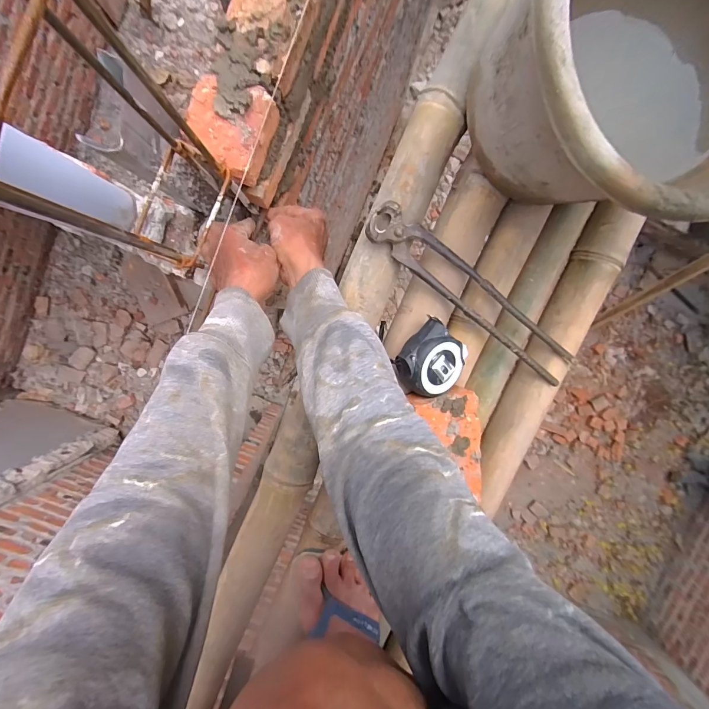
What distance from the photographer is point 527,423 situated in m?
0.447

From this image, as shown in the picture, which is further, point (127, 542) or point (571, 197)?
point (571, 197)

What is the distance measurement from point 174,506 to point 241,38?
0.451 m

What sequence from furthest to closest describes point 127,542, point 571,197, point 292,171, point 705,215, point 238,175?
point 292,171 > point 238,175 > point 571,197 > point 705,215 > point 127,542

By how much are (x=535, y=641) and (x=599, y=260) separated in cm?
42.3

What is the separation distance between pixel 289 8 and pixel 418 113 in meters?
0.169

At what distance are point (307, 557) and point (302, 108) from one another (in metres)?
0.581

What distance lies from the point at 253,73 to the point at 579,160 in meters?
0.331

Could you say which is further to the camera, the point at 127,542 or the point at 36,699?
the point at 127,542

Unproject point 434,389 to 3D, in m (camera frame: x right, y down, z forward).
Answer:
(0.093, 0.041, 0.395)

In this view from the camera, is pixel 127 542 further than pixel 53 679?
Yes

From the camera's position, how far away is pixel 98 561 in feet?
0.690

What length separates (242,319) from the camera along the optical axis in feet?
1.118

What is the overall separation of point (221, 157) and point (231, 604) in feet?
1.819

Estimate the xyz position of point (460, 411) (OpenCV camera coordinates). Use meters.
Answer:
(0.123, 0.066, 0.397)

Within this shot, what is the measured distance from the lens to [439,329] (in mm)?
385

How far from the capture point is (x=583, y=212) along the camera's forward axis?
1.418 ft

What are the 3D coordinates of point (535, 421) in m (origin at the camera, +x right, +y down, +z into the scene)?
(0.235, 0.087, 0.444)

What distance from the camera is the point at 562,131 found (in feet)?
0.729

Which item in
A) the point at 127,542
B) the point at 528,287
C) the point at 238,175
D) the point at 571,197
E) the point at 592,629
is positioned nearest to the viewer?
the point at 592,629

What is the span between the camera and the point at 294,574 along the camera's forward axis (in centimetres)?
44.7

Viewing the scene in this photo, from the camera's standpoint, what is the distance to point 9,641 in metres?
0.181

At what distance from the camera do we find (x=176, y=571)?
22.5 cm
